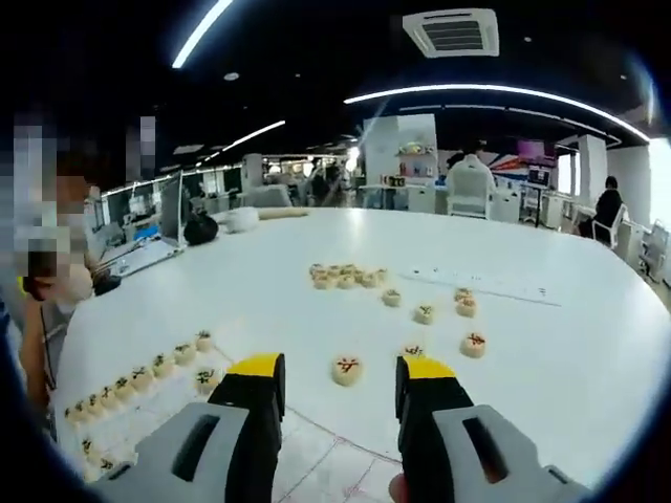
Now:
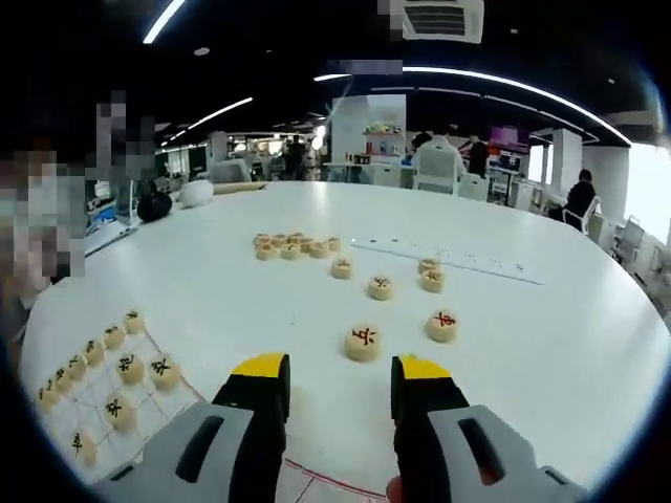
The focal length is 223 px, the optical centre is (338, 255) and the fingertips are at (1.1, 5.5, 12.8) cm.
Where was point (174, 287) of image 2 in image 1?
[236, 311]
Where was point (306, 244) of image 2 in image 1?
[359, 276]
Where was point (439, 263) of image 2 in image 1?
[473, 291]
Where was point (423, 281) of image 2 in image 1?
[459, 307]
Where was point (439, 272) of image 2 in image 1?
[473, 300]
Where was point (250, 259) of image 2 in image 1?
[305, 288]
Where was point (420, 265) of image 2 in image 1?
[457, 294]
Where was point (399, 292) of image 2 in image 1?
[439, 318]
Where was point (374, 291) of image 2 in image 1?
[420, 317]
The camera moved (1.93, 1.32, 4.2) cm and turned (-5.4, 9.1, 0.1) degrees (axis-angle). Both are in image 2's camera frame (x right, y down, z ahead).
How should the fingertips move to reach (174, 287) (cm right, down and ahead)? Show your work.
Same point in image 1: (236, 311)
Lens distortion: too large to triangulate
Depth ≈ 22.1 cm
Right of the camera ≈ -20.5 cm
Down from the camera ≈ 4.0 cm
From the fingertips = (right, down, depth) − fingertips = (-20.5, 4.0, 22.1) − (1.1, 5.5, 12.8) = (-21.6, -1.5, 9.3) cm
Is that point where the fingertips would close? no
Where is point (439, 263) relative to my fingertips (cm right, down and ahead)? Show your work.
Same point in image 1: (473, 291)
Lens distortion: too large to triangulate
Depth ≈ 24.9 cm
Right of the camera ≈ 12.2 cm
Down from the camera ≈ 1.0 cm
From the fingertips = (right, down, depth) − fingertips = (12.2, 1.0, 24.9) − (1.1, 5.5, 12.8) = (11.1, -4.5, 12.1) cm
Is that point where the fingertips would close? no
